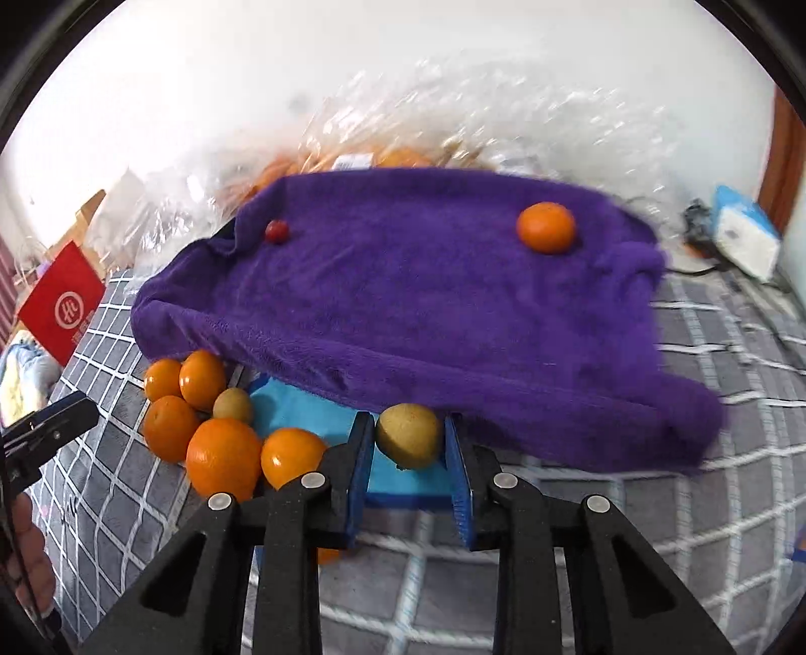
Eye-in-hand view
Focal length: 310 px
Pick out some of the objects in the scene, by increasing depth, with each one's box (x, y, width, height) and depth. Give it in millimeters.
orange fruit: [185, 418, 76, 84], 106 mm
orange fruit: [260, 428, 67, 61], 113 mm
orange fruit: [141, 396, 58, 68], 126 mm
orange fruit: [144, 359, 37, 43], 145 mm
orange fruit: [179, 350, 48, 62], 146 mm
blue tray: [249, 376, 202, 134], 156 mm
orange fruit: [516, 202, 60, 52], 185 mm
purple towel: [131, 169, 591, 302], 194 mm
small red ball: [265, 220, 25, 24], 241 mm
clear plastic bag: [296, 58, 379, 144], 255 mm
orange fruit: [377, 148, 56, 20], 289 mm

